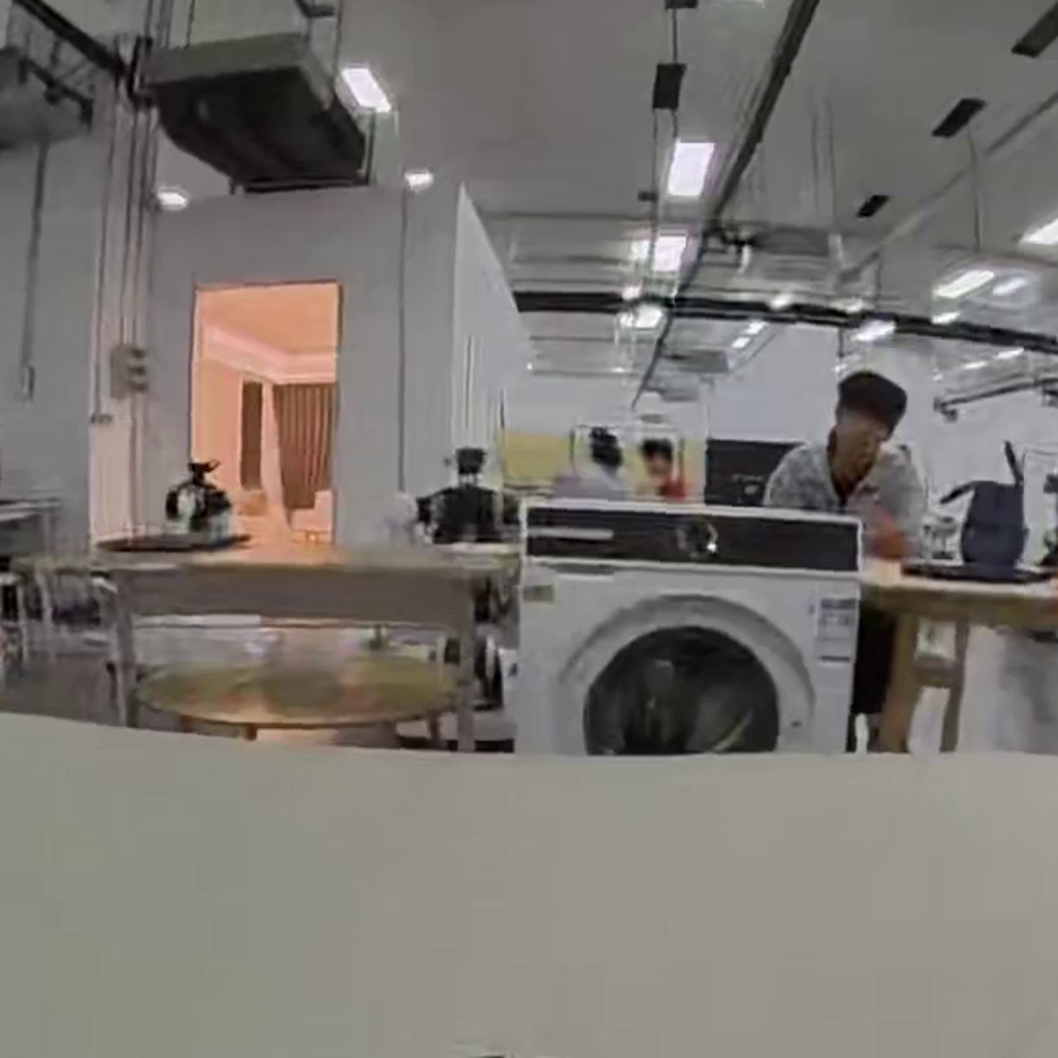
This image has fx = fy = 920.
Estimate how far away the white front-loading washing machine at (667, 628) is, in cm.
158.1
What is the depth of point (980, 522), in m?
1.97
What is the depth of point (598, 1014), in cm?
52.2
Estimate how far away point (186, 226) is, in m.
6.06
